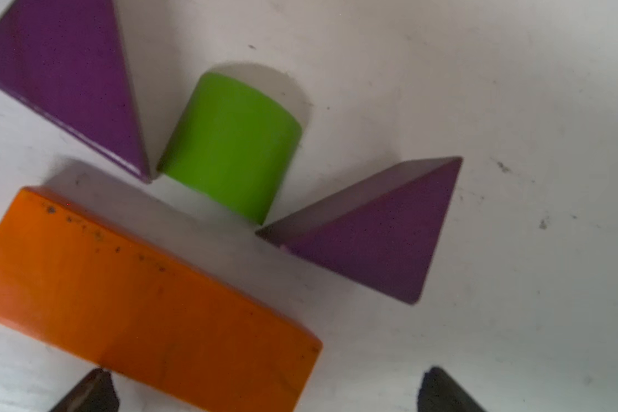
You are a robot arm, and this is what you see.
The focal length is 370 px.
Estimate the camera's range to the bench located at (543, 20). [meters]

Approx. 0.153 metres

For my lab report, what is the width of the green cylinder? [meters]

Approx. 0.033 metres

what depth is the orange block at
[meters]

Approx. 0.095 metres

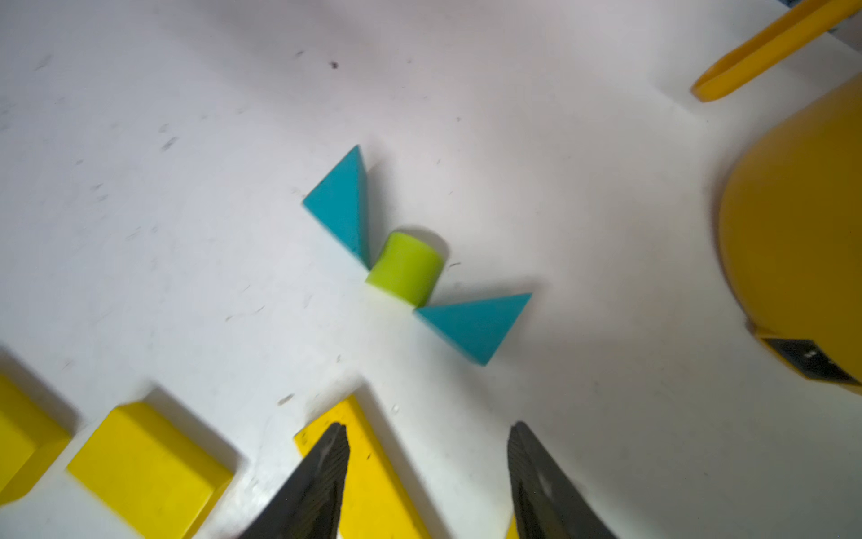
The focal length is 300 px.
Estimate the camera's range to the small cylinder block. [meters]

Approx. 0.154 metres

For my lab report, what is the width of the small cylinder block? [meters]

Approx. 0.033 metres

